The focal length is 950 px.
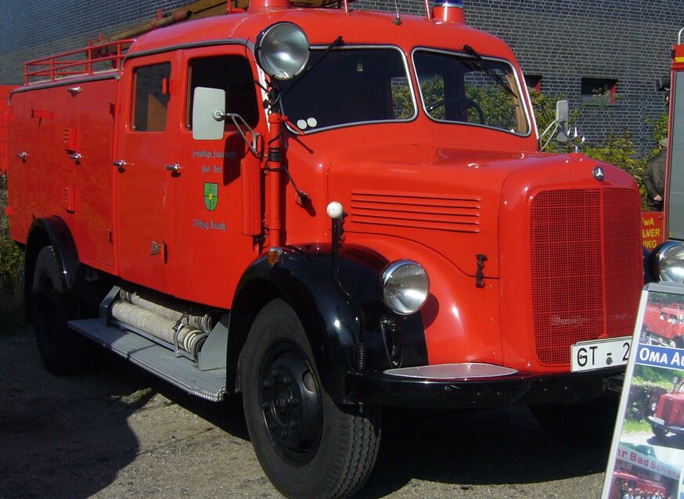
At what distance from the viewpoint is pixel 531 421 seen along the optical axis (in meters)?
6.26

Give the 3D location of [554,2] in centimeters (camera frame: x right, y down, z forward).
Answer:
(401, -466, 1780)

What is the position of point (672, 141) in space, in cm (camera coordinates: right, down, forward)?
(429, -141, 1222)

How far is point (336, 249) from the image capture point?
14.3 ft

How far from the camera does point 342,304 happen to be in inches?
169

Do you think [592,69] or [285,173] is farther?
[592,69]

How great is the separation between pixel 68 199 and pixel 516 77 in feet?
12.0

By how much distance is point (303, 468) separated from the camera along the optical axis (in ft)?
15.3

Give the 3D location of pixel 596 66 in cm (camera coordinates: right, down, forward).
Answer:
(502, -361, 1857)

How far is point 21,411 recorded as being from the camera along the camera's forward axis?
21.9 ft

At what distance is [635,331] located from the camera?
13.2 feet

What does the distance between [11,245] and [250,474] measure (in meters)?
7.19

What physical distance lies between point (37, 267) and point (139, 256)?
1.83 metres

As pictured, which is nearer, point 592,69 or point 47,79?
point 47,79

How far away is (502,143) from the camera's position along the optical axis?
19.1 ft

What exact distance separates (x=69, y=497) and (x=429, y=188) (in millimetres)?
2434

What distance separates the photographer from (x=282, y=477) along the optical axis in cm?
478

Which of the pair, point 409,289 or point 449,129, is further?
point 449,129

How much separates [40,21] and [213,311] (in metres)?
18.8

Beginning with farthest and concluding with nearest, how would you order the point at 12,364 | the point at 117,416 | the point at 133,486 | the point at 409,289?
the point at 12,364, the point at 117,416, the point at 133,486, the point at 409,289

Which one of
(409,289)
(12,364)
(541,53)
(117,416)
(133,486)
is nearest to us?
(409,289)

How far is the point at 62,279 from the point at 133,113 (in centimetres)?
160

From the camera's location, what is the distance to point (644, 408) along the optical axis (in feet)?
12.9
